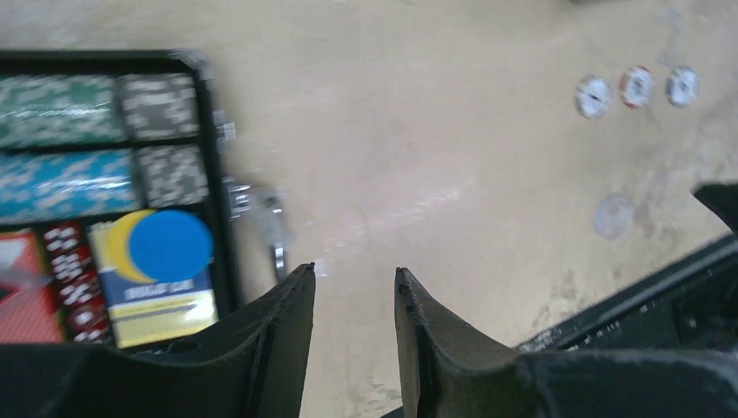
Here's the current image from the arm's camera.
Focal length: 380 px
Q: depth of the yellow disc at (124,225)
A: 238 mm.
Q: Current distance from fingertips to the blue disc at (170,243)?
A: 158 mm.
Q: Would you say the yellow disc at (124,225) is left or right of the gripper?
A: Left.
